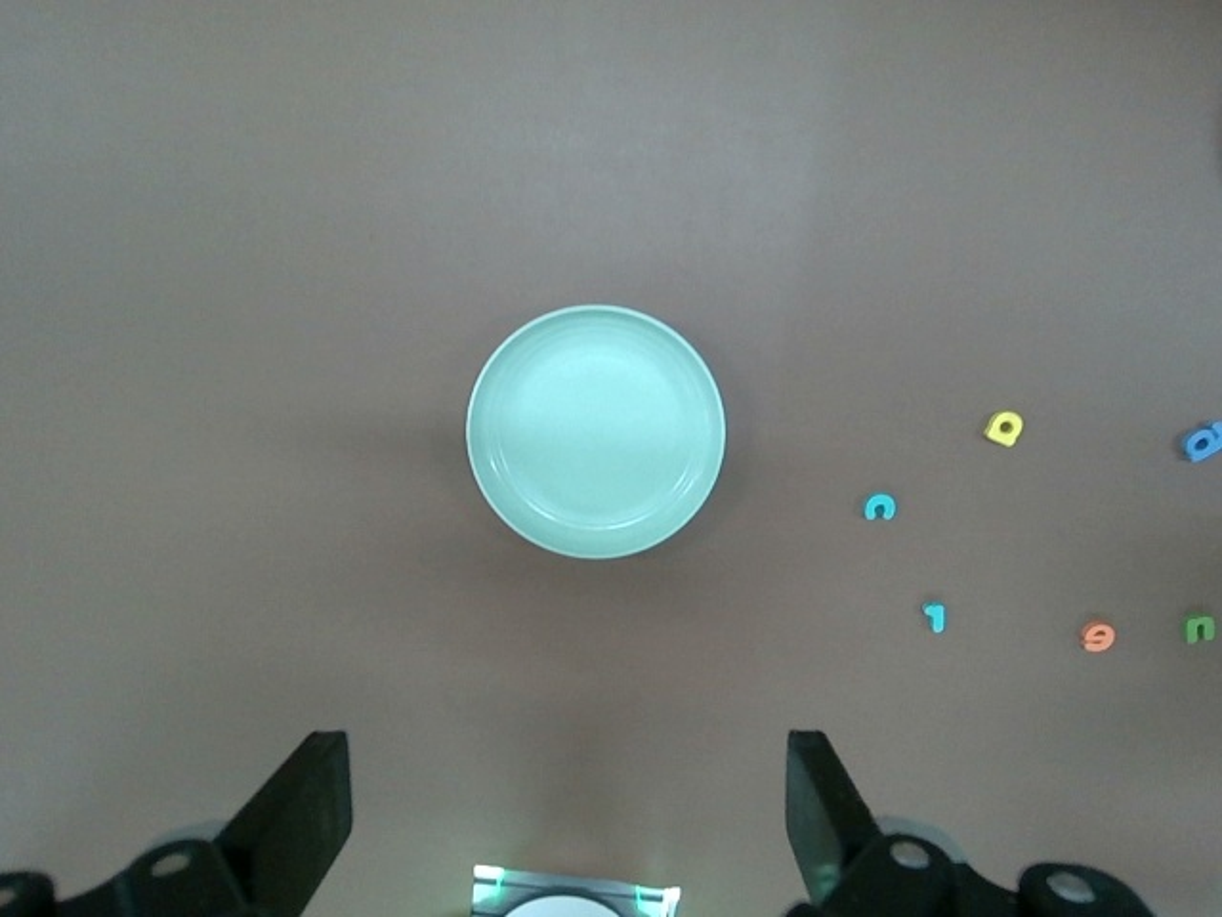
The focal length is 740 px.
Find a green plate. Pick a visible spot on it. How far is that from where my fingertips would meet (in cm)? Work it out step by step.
Where the fingertips would meet: pixel (570, 746), depth ≈ 16.4 cm
Green plate: pixel (596, 430), depth ≈ 58.8 cm
Forward = object depth - fingertip depth = 58.8 - 16.4 = 42.4 cm
Right of the fingertips ≈ -0.6 cm
Down from the fingertips ≈ -9.1 cm
Total distance = √(forward² + right² + down²) = √(42.4² + (-0.6)² + (-9.1)²) = 43.4 cm
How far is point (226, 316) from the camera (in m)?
0.57
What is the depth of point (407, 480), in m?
0.60
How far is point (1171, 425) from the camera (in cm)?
59.6
